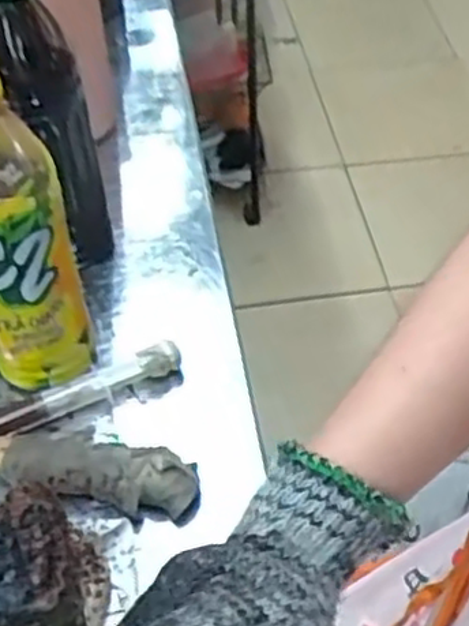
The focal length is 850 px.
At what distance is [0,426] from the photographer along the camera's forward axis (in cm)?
52.1

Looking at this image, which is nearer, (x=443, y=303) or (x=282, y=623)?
(x=282, y=623)

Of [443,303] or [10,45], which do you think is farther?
[10,45]

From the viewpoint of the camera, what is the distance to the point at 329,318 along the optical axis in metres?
1.646

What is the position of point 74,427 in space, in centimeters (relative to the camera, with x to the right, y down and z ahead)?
(-9.8, 7.2, 54.5)

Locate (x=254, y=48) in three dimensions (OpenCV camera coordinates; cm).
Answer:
(4.2, -48.2, 162.0)

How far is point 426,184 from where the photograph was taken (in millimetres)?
1863

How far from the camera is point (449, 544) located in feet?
1.456

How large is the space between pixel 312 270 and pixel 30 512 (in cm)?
131.5

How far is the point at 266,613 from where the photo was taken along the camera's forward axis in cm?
27.3

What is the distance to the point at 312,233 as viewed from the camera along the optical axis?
175.6cm

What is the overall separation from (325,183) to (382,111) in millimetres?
291

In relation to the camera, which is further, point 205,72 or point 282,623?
point 205,72

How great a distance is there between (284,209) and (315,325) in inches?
10.71

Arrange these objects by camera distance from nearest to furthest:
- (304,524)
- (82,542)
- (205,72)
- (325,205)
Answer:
(304,524) < (82,542) < (205,72) < (325,205)

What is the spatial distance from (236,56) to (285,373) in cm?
59.6

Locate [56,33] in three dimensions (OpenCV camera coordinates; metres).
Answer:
(-0.107, -0.171, 0.562)

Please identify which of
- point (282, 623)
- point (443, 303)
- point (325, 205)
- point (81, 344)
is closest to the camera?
point (282, 623)

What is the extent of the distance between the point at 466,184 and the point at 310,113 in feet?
1.260

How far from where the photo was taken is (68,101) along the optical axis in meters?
0.555

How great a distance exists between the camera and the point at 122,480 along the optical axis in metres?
0.488

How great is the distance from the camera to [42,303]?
1.657 feet

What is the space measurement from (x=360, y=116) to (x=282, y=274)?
52.6 cm
